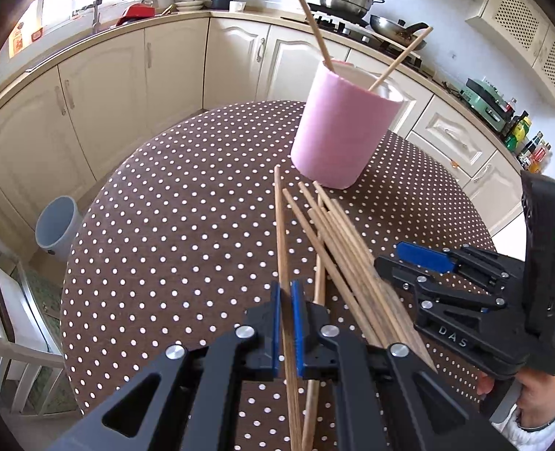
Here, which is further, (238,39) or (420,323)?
(238,39)

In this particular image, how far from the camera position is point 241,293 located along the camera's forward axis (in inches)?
5.48

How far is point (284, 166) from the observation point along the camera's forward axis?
0.216 metres

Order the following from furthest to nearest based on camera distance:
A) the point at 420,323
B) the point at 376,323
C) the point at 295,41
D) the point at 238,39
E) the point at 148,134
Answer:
the point at 148,134 → the point at 238,39 → the point at 295,41 → the point at 376,323 → the point at 420,323

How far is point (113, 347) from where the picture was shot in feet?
0.321

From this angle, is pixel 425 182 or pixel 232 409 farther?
pixel 425 182

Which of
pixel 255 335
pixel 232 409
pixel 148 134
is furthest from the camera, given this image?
pixel 148 134

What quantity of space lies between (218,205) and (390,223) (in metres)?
0.163

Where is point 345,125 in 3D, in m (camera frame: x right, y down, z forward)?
(0.058, -0.087, 0.175)

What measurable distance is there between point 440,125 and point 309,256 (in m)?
1.036

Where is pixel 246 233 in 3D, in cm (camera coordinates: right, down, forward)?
(-2.3, 0.6, 16.6)

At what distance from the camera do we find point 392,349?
0.062 metres

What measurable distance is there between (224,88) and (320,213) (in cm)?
134.7

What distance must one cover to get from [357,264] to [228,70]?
134.8cm

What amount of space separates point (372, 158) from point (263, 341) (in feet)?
0.856

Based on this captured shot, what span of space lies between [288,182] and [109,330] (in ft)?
0.623

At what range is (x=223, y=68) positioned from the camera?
106.9cm

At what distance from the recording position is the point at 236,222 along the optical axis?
169 millimetres

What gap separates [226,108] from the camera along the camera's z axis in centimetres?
25.9

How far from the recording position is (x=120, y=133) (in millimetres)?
857

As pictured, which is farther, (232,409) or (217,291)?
(217,291)

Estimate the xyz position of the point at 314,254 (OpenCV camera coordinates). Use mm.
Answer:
(28, 23, 171)

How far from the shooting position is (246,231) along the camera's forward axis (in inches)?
6.53
